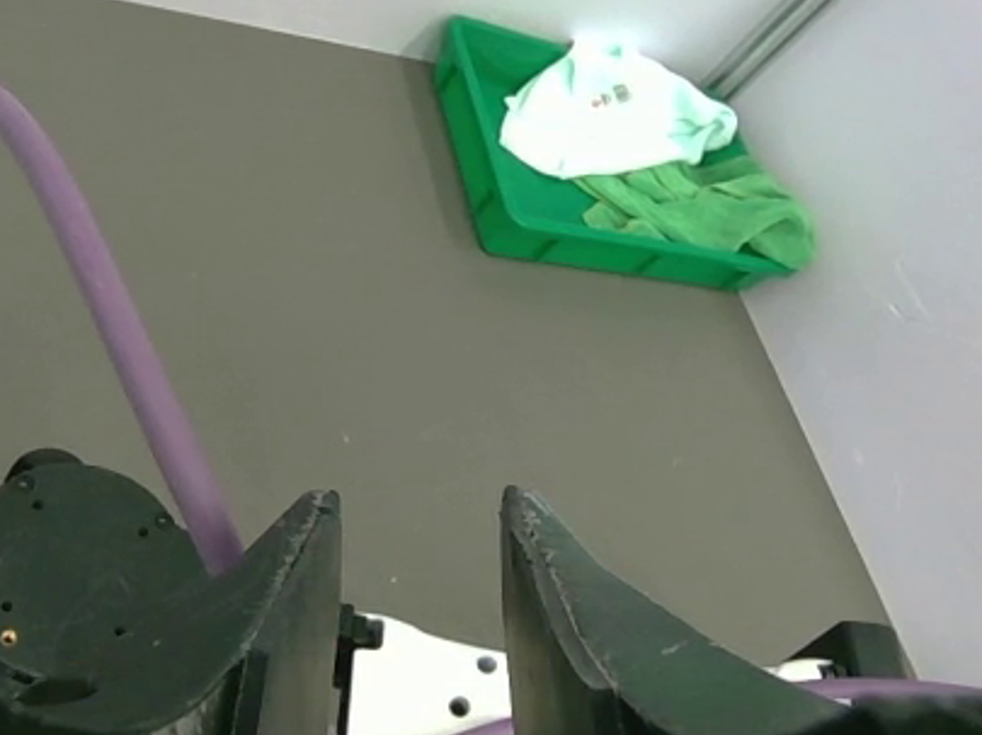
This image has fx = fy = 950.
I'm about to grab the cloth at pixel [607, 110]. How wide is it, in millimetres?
135 millimetres.
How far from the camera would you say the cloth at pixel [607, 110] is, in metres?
0.98 metres.
